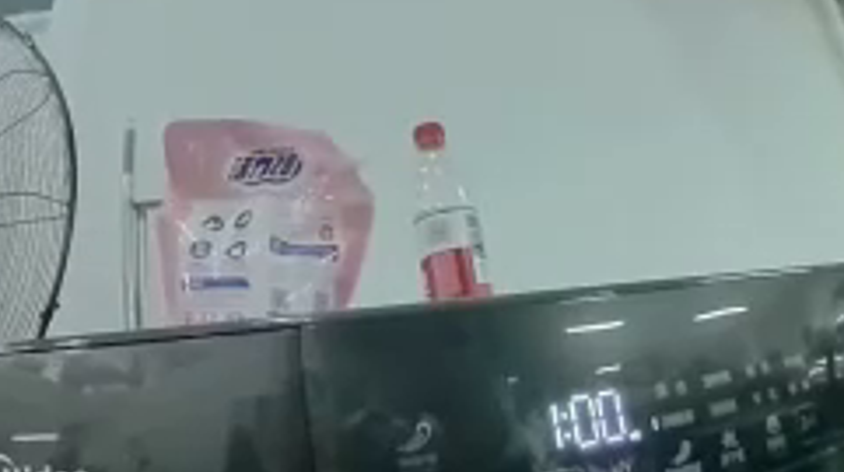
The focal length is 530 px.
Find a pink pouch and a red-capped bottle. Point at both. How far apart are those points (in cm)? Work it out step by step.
Pink pouch: at (260, 225), depth ≈ 47.8 cm
Red-capped bottle: at (446, 218), depth ≈ 47.4 cm
Difference across the image ≈ 17.5 cm
Depth difference = 47.8 − 47.4 = 0.4 cm
Straight-line distance = √(difference across the image² + depth difference²) = √(17.5² + 0.4²) = 17.5 cm
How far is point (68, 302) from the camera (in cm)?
80.0
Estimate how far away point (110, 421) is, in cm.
15.6
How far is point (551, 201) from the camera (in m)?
1.09
